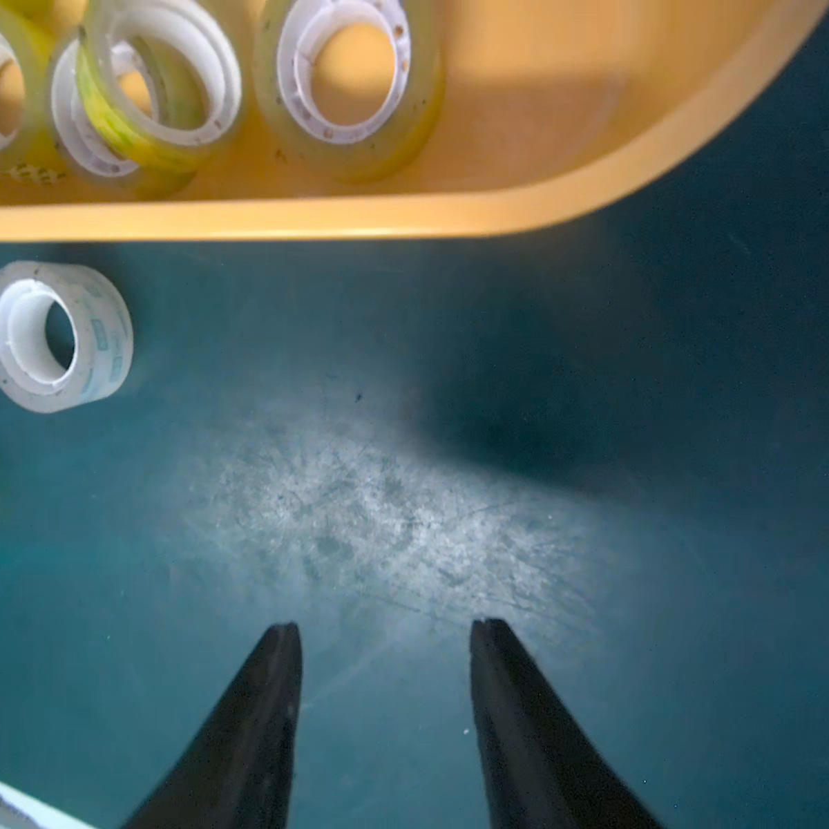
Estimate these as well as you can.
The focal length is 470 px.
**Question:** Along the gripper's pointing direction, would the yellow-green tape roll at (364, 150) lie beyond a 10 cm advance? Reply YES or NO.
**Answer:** NO

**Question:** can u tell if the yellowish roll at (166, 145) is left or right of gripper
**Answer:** Confirmed: left.

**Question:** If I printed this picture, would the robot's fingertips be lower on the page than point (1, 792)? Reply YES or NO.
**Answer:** NO.

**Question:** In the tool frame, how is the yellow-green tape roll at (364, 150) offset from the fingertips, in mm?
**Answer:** Move the gripper 3 mm to the left, 89 mm up and 78 mm forward.

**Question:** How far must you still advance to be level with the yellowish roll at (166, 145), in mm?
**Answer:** 81 mm.

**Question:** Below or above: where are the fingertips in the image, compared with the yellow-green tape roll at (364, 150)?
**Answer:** The fingertips appear below the yellow-green tape roll at (364, 150) in the image.

